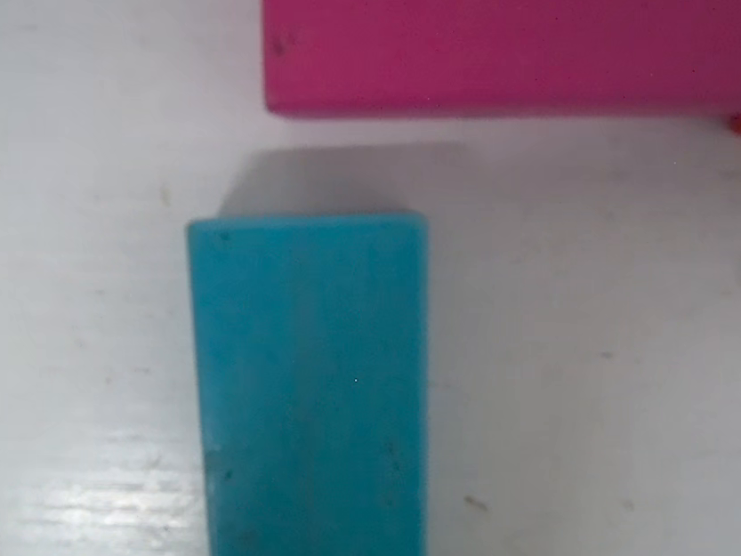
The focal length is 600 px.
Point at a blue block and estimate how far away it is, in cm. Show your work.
Position in the image: (300, 453)
Endpoints: (211, 538), (423, 538)
Apparent span = 423 - 211 = 212 px
Physical span ≈ 2.8 cm
Distance = focal length · physical span / apparent span = 600 · 2.8 / 212 = 7.9 cm
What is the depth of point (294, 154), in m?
0.082
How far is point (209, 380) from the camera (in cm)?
7.5
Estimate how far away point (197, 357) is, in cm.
7.5
